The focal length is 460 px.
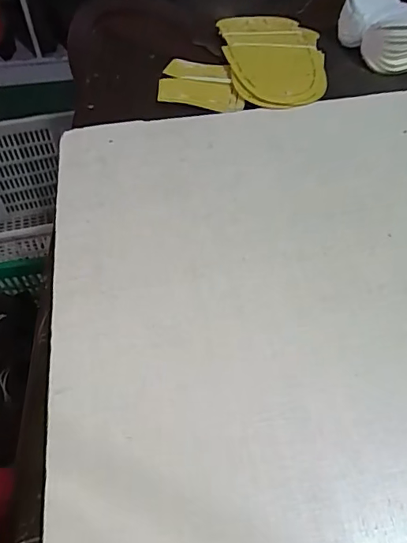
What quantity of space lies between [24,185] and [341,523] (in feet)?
4.55

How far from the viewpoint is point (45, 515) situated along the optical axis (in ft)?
0.72

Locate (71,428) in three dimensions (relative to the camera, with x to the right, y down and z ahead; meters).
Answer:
(-0.070, 0.083, 0.248)

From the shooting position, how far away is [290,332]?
28.6 centimetres

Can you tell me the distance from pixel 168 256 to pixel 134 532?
17.2cm

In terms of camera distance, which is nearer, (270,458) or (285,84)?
(270,458)

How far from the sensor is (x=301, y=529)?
0.701ft

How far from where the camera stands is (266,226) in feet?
1.12

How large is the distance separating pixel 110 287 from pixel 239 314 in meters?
0.09

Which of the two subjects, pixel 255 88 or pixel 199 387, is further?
pixel 255 88

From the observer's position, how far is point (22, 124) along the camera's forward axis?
1.26 meters

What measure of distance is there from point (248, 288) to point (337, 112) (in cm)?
23.0

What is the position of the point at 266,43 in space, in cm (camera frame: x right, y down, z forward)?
(6.8, -24.8, 50.9)

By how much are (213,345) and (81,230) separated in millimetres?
134

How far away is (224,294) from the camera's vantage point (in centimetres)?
30.5

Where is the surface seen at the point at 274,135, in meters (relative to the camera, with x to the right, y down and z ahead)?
(0.063, -0.120, 0.413)

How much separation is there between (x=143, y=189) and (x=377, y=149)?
0.662ft

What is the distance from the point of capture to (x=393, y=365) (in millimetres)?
264

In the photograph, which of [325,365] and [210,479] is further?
[325,365]

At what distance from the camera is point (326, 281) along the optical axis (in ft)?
1.02

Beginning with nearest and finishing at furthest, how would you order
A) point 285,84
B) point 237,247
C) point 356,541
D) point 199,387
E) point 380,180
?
point 356,541 < point 199,387 < point 237,247 < point 380,180 < point 285,84

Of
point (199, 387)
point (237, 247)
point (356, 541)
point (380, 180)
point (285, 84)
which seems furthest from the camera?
point (285, 84)

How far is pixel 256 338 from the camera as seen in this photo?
28.4 cm
